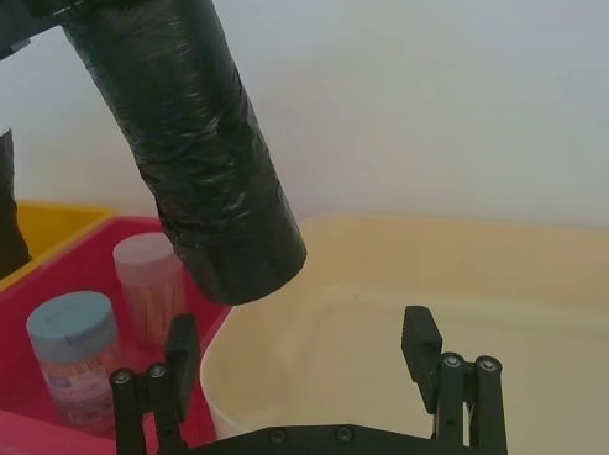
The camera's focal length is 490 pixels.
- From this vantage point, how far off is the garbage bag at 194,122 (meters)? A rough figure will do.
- 0.14 m
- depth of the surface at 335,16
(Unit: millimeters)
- 372 mm
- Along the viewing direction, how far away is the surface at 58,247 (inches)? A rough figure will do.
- 16 in
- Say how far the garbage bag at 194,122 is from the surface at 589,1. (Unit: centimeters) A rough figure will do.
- 30 cm
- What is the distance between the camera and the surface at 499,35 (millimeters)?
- 346 mm
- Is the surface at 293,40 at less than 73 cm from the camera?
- yep
